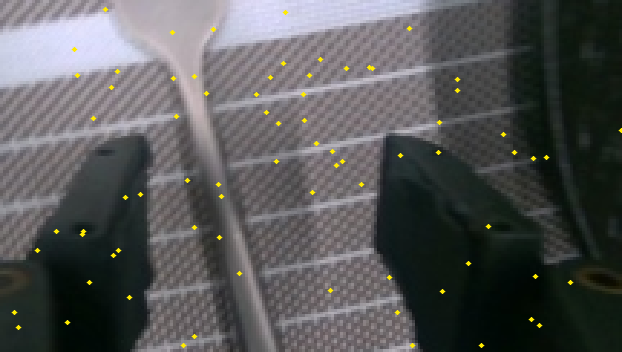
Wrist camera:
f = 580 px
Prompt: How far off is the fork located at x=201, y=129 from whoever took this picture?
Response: It's about 12.0cm away.

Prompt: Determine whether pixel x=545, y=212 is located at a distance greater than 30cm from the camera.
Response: No

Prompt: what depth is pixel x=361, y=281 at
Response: Roughly 14.0cm.

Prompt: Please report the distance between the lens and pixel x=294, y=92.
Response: Depth: 12.5cm.

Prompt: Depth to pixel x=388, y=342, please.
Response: The depth is 14.6cm.

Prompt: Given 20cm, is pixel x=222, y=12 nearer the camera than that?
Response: Yes

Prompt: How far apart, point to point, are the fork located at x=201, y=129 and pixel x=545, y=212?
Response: Just about 8.4cm.

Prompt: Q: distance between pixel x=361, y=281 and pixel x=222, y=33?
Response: Somewhere around 6.5cm.

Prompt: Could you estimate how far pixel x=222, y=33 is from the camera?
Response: About 11.8cm.

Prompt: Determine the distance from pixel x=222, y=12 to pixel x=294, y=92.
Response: Somewhere around 2.3cm.

